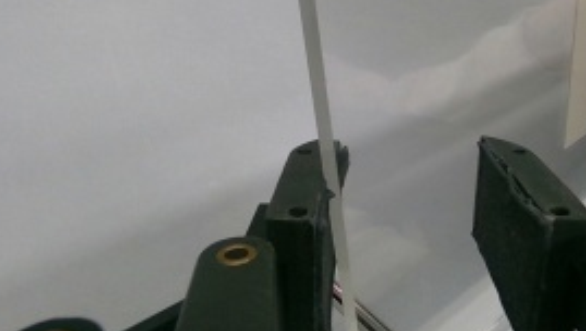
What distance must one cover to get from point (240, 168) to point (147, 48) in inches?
2.87

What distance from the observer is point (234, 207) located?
16.9 centimetres

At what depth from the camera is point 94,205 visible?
0.535 ft

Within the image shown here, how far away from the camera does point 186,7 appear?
0.230m

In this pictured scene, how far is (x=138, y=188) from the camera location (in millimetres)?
169

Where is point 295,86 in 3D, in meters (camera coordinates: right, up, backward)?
(0.001, 0.035, -0.210)

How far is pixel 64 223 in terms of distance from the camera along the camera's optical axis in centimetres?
15.8

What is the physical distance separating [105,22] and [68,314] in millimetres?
129

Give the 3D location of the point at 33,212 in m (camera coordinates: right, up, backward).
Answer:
(-0.080, -0.014, -0.159)

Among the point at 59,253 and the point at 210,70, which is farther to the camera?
the point at 210,70

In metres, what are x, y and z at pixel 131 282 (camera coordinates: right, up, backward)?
(-0.047, -0.035, -0.149)

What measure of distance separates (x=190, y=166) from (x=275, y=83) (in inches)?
2.21

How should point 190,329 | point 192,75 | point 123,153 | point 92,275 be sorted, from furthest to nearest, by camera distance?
point 192,75 → point 123,153 → point 92,275 → point 190,329

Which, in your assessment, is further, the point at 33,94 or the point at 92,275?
the point at 33,94

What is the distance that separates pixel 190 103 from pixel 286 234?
0.428ft

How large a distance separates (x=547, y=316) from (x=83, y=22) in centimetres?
21.0

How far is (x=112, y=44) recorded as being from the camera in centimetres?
20.9

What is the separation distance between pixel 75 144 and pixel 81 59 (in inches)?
1.73

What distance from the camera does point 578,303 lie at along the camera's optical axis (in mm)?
71

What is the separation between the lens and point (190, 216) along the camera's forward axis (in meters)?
0.165

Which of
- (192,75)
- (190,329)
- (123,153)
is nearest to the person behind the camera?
(190,329)

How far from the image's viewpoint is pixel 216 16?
230mm

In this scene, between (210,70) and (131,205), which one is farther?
(210,70)
